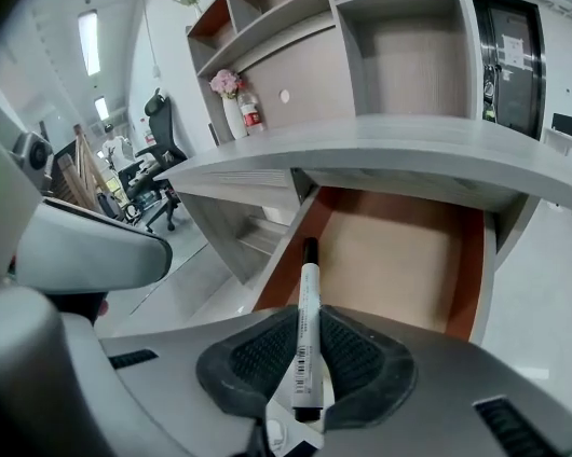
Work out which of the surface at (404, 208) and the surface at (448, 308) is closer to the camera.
the surface at (448, 308)
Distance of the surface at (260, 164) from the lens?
12.2 centimeters
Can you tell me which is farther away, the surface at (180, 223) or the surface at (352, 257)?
the surface at (180, 223)
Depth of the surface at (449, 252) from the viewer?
12.0 centimeters
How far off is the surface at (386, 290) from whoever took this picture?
14.1 centimeters
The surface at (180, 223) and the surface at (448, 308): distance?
165.7 centimeters
